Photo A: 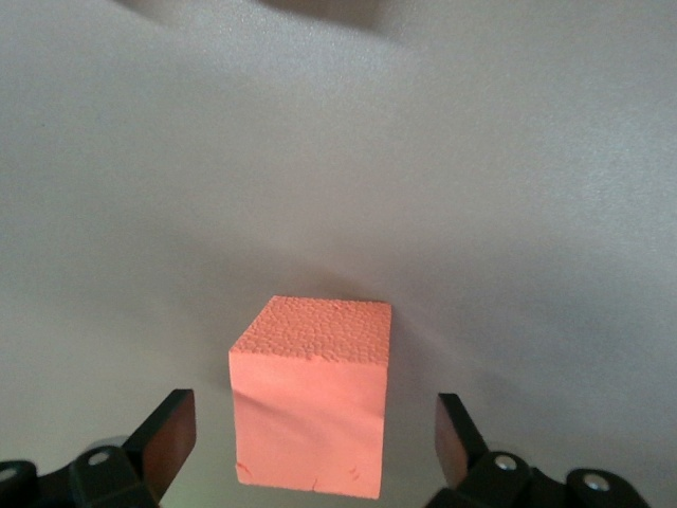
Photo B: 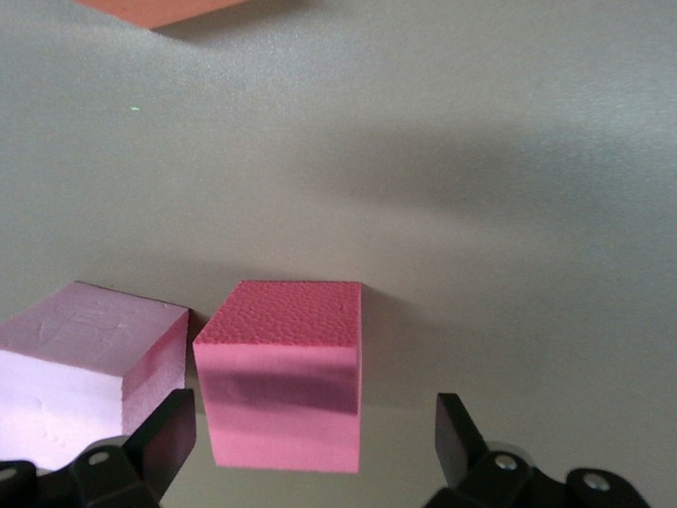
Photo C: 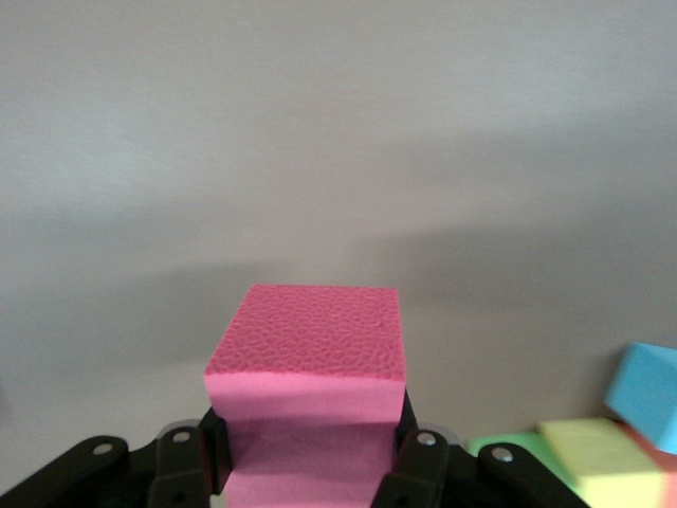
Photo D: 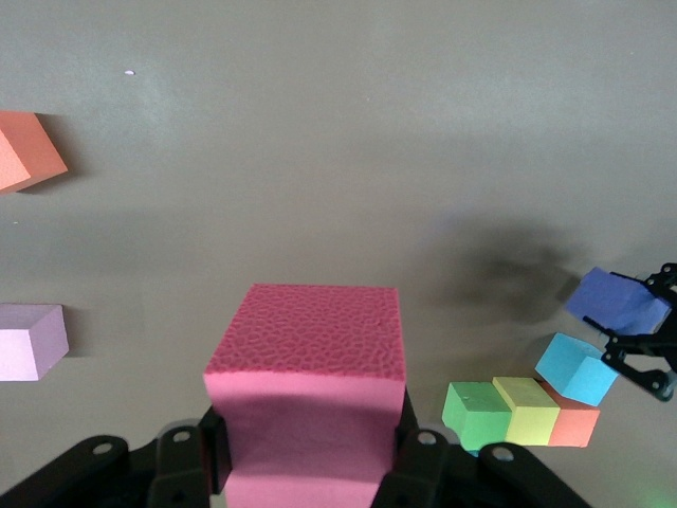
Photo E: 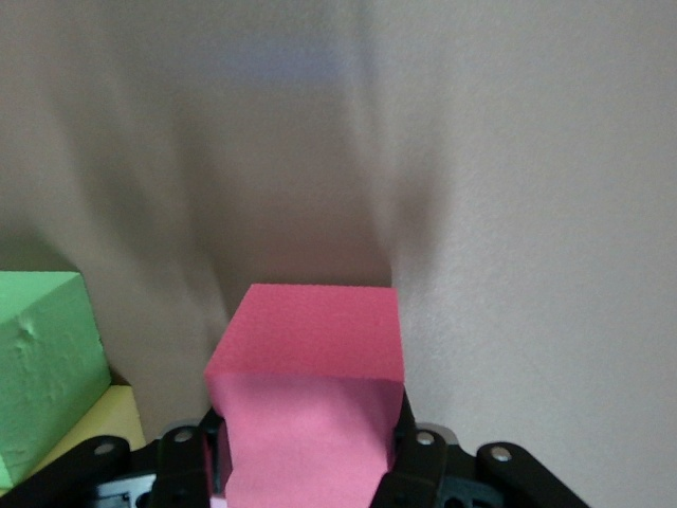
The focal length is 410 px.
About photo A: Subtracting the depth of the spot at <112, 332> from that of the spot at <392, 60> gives -5.8 centimetres.
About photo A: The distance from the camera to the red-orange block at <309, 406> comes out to 15.3 centimetres.
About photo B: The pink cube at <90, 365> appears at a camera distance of 16.0 centimetres.
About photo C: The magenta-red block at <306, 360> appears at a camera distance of 12.5 centimetres.
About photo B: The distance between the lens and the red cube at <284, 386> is 15.2 centimetres.
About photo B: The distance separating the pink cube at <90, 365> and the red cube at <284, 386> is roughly 7.8 centimetres.
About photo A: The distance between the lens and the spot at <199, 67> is 18.1 centimetres.
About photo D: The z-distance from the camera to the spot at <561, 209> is 49.3 centimetres.
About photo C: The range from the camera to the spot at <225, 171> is 29.4 centimetres.
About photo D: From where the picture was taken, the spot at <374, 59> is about 41.6 centimetres away.
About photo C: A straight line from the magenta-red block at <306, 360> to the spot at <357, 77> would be 22.1 centimetres long.
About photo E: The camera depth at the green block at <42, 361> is 15.9 centimetres.
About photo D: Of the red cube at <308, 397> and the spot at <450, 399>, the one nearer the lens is the red cube at <308, 397>.
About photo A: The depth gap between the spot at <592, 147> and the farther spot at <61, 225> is 4.5 centimetres.
